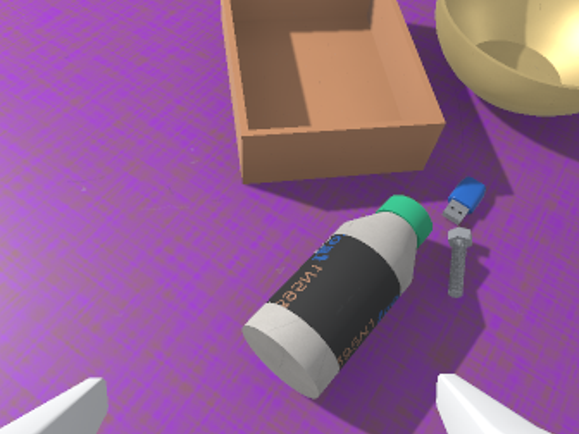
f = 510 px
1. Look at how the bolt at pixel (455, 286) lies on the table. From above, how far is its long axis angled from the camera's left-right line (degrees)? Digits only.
76
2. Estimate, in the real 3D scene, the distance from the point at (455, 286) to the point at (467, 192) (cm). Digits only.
6.8
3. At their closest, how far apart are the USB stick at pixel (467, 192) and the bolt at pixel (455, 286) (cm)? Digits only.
0.8
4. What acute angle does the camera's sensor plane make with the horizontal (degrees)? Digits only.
32
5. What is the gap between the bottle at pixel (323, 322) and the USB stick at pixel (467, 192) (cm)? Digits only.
3.1
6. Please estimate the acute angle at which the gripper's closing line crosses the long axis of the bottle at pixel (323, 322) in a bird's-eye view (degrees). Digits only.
49
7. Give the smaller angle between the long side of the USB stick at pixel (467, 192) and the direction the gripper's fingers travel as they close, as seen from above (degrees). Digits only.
52
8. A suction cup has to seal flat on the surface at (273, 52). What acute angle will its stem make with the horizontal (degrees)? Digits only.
90
